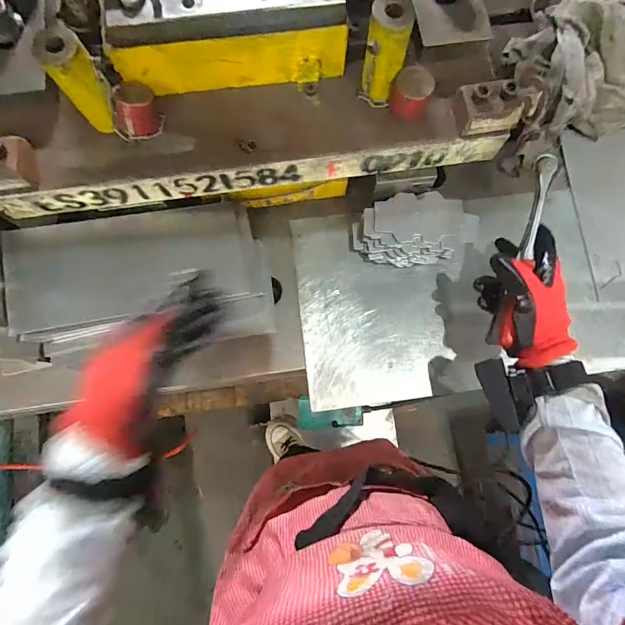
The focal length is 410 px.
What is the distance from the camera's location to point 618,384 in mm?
1623

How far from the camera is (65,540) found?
29.2 cm

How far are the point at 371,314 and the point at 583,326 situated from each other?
28.9cm

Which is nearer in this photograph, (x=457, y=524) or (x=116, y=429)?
(x=116, y=429)

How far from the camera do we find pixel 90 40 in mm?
439

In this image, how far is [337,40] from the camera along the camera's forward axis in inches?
16.28

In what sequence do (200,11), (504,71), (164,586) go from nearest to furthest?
(200,11)
(504,71)
(164,586)

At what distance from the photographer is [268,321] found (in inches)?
20.83

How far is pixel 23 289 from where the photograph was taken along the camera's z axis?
469 mm

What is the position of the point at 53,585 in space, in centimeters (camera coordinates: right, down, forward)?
(-17.3, 18.2, 28.2)

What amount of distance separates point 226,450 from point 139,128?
43.71 inches

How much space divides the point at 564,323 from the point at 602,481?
0.487 ft

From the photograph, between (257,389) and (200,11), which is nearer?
(200,11)

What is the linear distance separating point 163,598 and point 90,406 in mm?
1452

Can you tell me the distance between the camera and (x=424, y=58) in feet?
1.494

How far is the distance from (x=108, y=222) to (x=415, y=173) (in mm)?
387

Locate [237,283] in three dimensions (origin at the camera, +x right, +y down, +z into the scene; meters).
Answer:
(-0.091, -0.036, 0.503)

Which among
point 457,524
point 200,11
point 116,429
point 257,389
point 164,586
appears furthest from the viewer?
point 164,586

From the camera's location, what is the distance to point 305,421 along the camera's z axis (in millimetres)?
1196

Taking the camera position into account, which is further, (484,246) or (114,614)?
(114,614)

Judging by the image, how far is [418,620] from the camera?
0.200 m

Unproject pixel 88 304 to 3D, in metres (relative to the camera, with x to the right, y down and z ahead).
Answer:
(-0.285, -0.010, 0.533)

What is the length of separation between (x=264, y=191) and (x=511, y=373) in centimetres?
35.9
